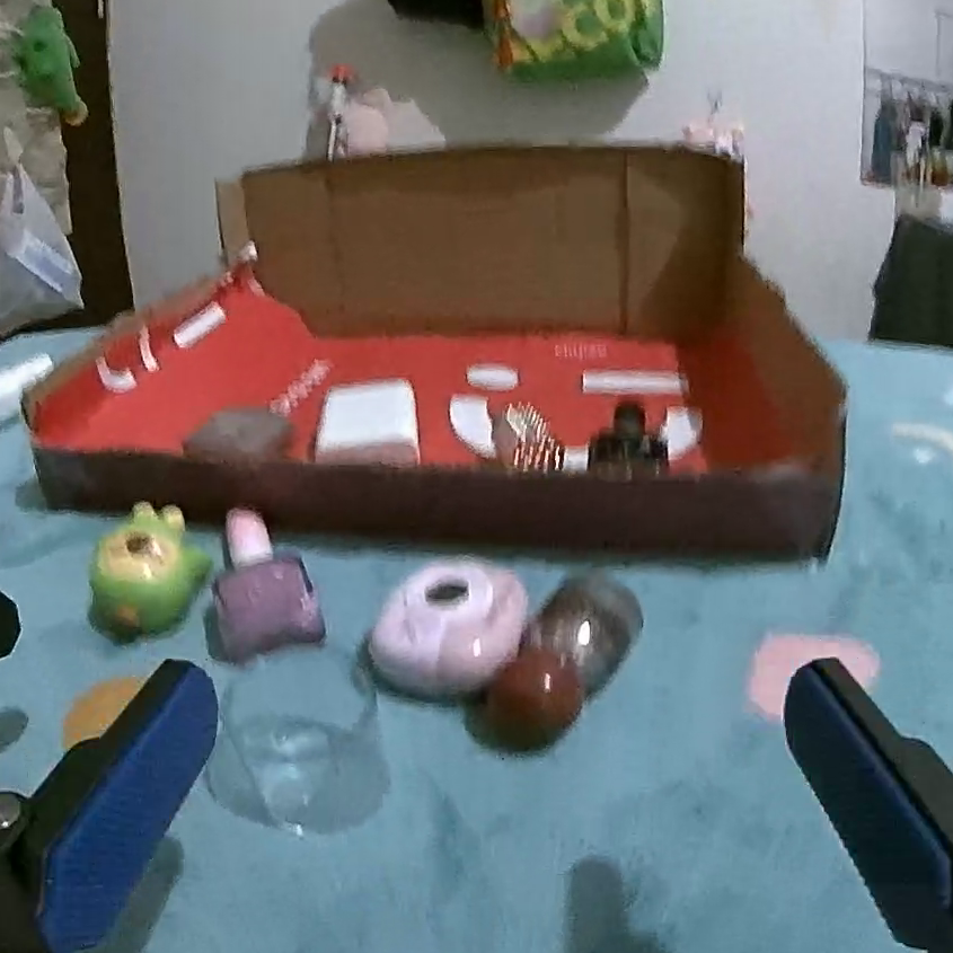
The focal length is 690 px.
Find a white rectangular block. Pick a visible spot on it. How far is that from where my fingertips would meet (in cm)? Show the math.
Where the fingertips would meet: at (503, 657), depth ≈ 12.9 cm
White rectangular block: at (368, 418), depth ≈ 30.6 cm
Forward = object depth - fingertip depth = 30.6 - 12.9 = 17.7 cm
Right of the fingertips ≈ -5.9 cm
Down from the fingertips ≈ -5.8 cm
Distance = √(forward² + right² + down²) = √(17.7² + (-5.9)² + (-5.8)²) = 19.5 cm
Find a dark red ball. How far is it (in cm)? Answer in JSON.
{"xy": [536, 687], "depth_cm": 17.4}
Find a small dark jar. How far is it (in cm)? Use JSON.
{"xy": [593, 614], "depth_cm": 19.5}
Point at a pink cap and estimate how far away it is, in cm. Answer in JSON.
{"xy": [247, 538], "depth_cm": 24.8}
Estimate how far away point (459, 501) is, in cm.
24.8
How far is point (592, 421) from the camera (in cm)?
36.3
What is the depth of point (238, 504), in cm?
26.9
